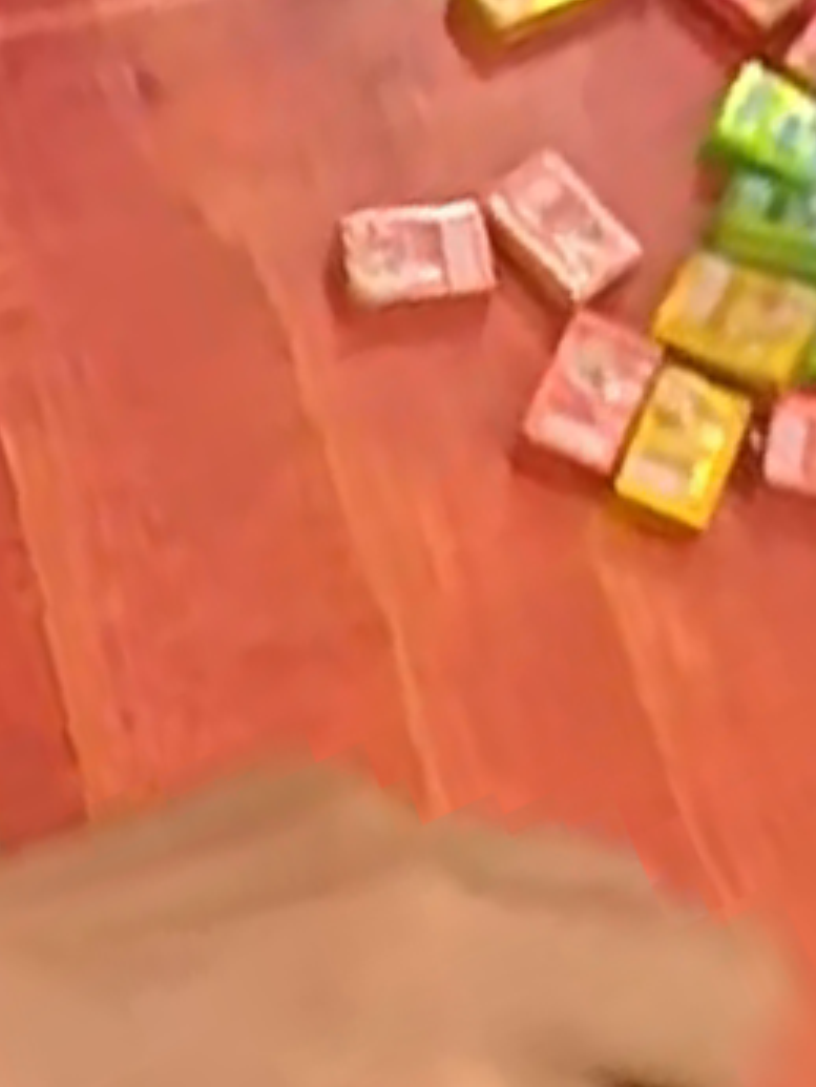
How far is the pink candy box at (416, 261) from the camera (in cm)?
34.7
